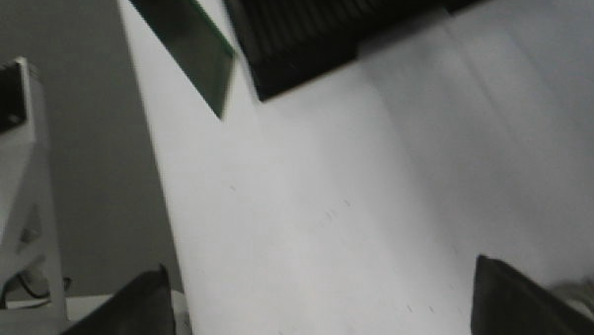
Measured from the fingertips in the gripper frame, the black slotted plastic rack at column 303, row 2 lies 0.5 inches left, 2.3 inches up and 13.5 inches forward.
